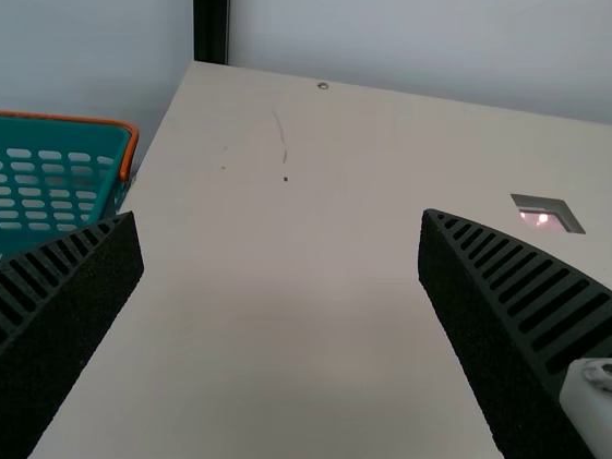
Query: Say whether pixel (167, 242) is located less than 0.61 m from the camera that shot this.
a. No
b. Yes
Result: b
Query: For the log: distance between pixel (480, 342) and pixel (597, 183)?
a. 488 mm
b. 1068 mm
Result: a
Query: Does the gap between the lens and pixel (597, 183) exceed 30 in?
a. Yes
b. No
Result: b
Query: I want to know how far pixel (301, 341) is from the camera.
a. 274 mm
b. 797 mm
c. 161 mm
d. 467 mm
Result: a
